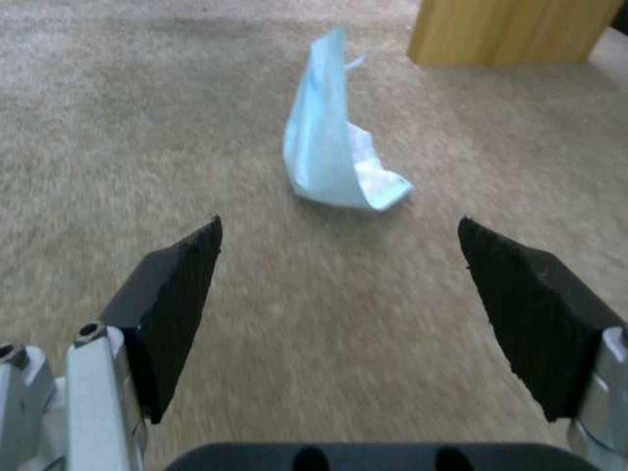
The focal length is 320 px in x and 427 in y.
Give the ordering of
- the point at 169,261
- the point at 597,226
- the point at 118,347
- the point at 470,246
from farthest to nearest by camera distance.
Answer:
the point at 597,226, the point at 470,246, the point at 169,261, the point at 118,347

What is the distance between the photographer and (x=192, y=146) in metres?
0.221

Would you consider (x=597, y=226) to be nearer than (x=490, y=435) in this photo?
No

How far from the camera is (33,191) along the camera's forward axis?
182mm

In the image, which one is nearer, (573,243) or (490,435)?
(490,435)

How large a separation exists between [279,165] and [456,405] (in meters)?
0.153

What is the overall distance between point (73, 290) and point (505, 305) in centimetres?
18.7

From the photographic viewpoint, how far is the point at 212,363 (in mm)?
144

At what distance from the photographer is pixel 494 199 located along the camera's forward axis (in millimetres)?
236

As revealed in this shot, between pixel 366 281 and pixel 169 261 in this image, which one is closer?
pixel 169 261

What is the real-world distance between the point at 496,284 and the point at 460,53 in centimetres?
33.7

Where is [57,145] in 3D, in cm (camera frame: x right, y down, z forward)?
(-16.7, -4.6, 20.4)

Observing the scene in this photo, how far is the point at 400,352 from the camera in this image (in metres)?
0.159

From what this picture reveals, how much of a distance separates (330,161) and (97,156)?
0.151m

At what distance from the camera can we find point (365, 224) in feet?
0.667

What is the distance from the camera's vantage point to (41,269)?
157 millimetres

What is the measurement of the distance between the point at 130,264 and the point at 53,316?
0.036m

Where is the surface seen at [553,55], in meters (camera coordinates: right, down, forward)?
(0.320, -0.184, 0.418)

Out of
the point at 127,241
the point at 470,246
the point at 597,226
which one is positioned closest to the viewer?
the point at 470,246

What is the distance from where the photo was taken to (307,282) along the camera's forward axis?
0.571 ft

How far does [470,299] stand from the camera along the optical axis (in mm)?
183

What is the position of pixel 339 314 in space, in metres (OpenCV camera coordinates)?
(0.013, 0.030, 0.166)

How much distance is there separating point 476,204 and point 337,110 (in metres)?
0.116
